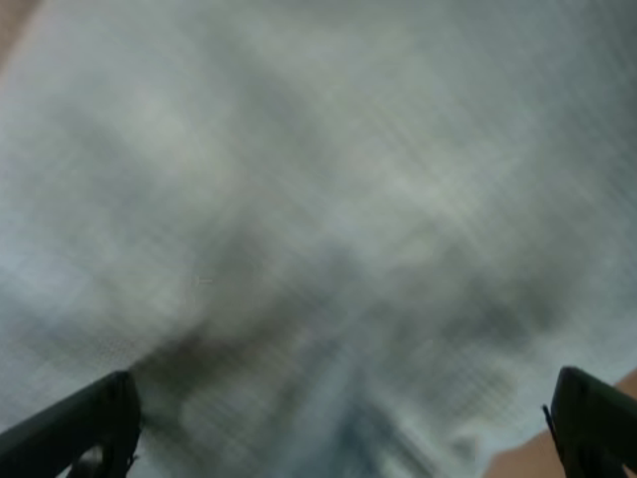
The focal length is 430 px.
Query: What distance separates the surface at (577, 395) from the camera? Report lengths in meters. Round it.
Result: It's 0.08 m away.
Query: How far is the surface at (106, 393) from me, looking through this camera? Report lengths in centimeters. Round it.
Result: Somewhere near 9 cm.
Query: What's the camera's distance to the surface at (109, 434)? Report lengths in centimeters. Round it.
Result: Maybe 9 cm.
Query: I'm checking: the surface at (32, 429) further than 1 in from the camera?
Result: yes
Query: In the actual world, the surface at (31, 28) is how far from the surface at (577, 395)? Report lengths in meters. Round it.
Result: It comes to 0.14 m.
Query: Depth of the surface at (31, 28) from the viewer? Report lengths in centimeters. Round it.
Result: About 10 cm from the camera.
